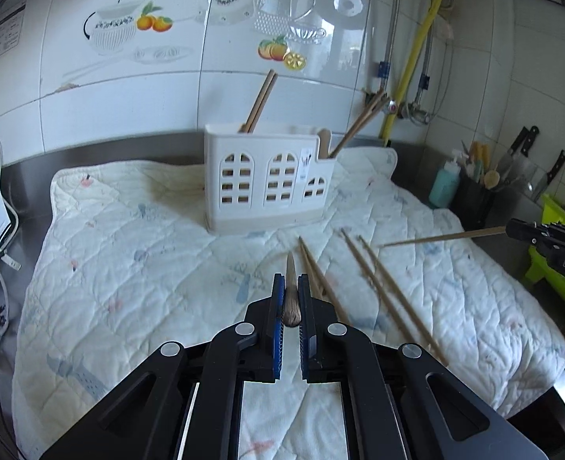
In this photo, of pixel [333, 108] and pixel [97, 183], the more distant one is pixel [333, 108].
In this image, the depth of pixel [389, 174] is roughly 60.3 centimeters.
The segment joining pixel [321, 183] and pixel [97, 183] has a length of 39.1 centimeters.
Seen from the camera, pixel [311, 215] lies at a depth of 39.1 centimeters.
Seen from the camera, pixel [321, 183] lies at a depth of 36.5 centimeters.
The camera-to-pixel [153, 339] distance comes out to 19.0 centimeters.
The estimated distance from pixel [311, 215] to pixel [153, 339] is 29.3 centimeters.
